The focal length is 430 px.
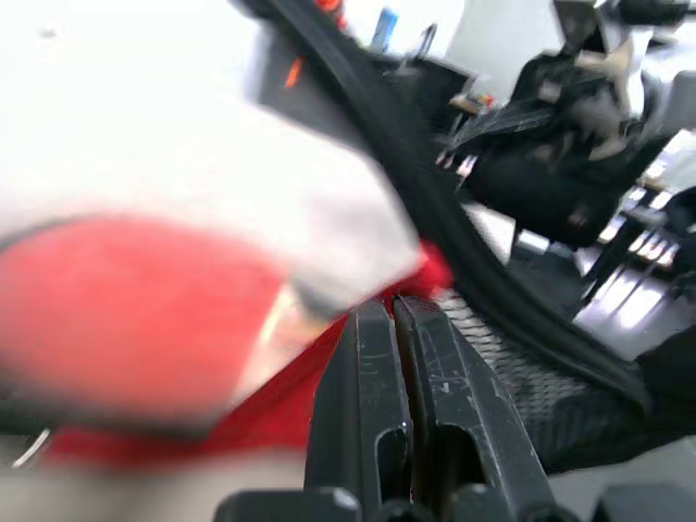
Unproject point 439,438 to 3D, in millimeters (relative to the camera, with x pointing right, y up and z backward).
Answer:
(13, -25, -60)

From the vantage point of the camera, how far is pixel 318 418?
6.7 cm

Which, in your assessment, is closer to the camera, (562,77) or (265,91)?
(265,91)

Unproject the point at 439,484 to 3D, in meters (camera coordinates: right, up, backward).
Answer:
(0.014, -0.033, -0.063)

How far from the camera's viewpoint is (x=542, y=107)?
0.880ft

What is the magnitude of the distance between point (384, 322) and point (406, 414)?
2.1 cm

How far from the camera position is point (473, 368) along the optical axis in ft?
0.229

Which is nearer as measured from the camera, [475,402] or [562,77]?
[475,402]

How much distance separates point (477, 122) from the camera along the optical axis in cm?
27.4

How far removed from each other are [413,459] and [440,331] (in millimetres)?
23

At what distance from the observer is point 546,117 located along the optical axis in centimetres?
27.0

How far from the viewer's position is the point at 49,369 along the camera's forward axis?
149 millimetres

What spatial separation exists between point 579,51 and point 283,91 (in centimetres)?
19.7

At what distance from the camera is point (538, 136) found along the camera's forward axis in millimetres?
281

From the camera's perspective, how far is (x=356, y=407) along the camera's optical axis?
63mm

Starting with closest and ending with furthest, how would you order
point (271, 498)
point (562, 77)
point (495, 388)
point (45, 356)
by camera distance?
point (271, 498)
point (495, 388)
point (45, 356)
point (562, 77)

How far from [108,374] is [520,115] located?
0.875 ft

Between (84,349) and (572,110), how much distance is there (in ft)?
0.944

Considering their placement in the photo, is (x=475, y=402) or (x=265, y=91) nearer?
(x=475, y=402)

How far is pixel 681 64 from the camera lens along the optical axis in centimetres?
27.8

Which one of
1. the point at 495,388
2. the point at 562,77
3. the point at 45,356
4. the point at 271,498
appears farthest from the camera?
the point at 562,77

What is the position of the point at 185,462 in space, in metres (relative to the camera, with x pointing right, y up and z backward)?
(-0.058, -0.073, -0.154)

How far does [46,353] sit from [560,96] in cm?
29.1
